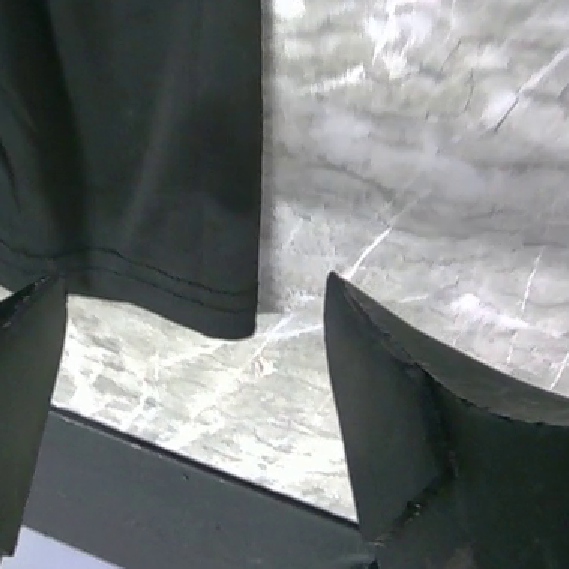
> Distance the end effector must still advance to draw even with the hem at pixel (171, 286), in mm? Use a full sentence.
In the gripper's forward direction, the gap from the tips to the hem at pixel (171, 286) measures 33 mm.
